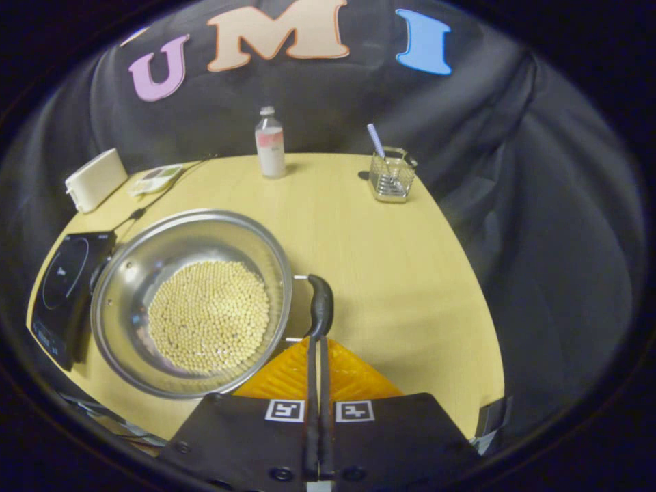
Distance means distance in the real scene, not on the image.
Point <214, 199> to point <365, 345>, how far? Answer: 364 mm
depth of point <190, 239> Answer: 237 mm
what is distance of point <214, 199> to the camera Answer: 361 mm
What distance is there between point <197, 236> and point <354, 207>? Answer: 239 mm
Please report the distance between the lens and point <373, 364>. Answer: 176 mm
